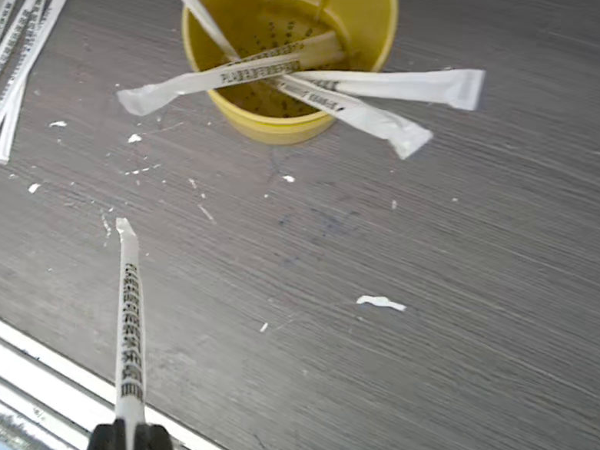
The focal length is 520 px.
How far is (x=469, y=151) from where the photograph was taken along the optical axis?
1.481ft

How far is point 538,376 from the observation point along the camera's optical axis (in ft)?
1.500

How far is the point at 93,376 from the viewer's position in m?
0.443

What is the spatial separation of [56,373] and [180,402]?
0.377 feet

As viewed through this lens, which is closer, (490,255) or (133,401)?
(133,401)

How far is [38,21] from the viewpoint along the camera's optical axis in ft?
1.408

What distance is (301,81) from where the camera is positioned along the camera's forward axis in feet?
0.996

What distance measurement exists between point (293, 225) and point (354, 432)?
15.4 cm

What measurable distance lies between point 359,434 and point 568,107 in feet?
0.909

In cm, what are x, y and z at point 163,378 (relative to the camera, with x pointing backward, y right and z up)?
(-44.4, -11.8, -12.3)

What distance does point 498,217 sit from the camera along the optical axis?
45.3 centimetres

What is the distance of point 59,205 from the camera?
436 mm

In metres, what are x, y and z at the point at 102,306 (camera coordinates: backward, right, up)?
(-0.441, -0.174, -0.069)

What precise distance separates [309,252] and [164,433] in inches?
14.12

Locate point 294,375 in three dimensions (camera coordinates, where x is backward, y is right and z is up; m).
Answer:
(-0.450, -0.010, -0.111)

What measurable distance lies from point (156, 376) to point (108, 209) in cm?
14.0

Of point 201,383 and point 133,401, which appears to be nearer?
point 133,401

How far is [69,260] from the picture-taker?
0.438 m

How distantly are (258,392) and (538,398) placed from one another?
198mm

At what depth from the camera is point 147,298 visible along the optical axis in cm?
44.2

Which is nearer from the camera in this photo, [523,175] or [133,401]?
[133,401]
